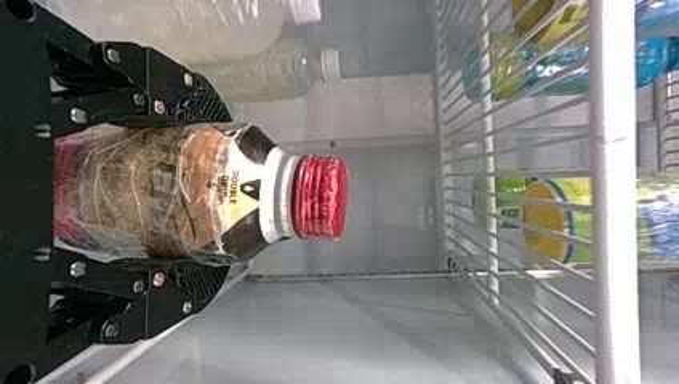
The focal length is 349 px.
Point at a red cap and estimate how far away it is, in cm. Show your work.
Pixel: (322, 197)
Edge pixels: (319, 155), (319, 238)
Size in the image = 238 - 155 = 83 px
Real size ≈ 3.5 cm
Depth = focal length · real size / size in the image = 349 · 3.5 / 83 = 14.7 cm
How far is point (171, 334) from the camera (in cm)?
31.9
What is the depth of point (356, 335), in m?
0.297
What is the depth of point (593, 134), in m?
0.144
